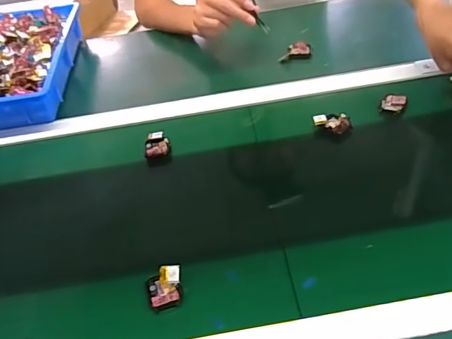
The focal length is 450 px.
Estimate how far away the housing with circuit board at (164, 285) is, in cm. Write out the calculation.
Opposite edges: (163, 265), (163, 310)
Actual size: about 5.1 cm
Apparent size = 310 - 265 = 45 px
Depth = focal length * actual size / apparent size = 450 * 5.1 / 45 = 51.0 cm
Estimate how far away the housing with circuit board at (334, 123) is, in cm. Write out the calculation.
Opposite edges: (314, 125), (351, 124)
Actual size: about 5.8 cm
Apparent size = sqrt((351 - 314)^2 + (125 - 124)^2) = 37 px
Depth = focal length * actual size / apparent size = 450 * 5.8 / 37 = 70.5 cm
